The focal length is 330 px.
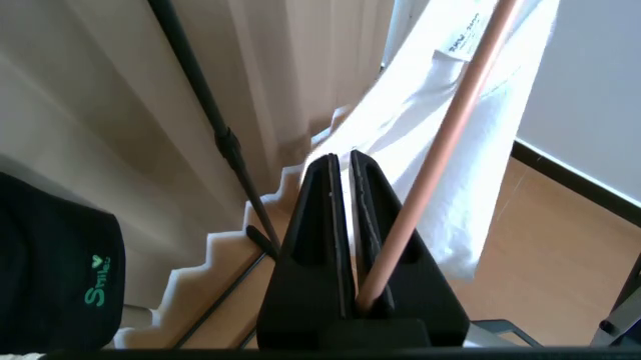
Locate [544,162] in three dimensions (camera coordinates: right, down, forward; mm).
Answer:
(921, -79, 1301)

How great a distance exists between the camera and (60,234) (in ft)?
1.642

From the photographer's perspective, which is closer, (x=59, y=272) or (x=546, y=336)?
(x=59, y=272)

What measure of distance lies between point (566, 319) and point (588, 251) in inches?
11.43

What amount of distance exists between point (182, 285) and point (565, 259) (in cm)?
139.7

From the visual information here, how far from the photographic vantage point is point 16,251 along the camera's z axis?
16.42 inches

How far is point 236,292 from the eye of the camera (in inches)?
46.23

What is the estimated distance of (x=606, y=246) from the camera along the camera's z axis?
1.195m

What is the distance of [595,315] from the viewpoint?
1.075 m

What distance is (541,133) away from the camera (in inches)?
48.72

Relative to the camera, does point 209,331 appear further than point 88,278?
Yes

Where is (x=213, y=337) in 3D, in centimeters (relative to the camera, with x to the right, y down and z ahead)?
(-35.2, 53.4, 110.6)

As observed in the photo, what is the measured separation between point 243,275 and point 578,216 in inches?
51.29

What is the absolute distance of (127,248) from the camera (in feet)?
2.669

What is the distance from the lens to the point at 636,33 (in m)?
0.872

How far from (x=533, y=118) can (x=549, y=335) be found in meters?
0.763

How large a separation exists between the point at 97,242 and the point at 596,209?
1647 millimetres

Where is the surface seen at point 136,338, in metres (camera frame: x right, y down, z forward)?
(-0.613, 0.535, 1.098)

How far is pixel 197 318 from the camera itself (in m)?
1.128

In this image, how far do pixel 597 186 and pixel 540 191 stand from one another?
0.186 m
